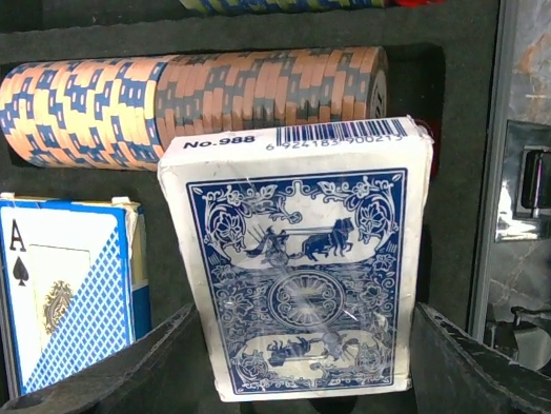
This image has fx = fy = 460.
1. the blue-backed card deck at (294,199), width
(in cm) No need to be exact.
6 centimetres
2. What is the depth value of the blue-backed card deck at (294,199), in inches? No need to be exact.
4 inches
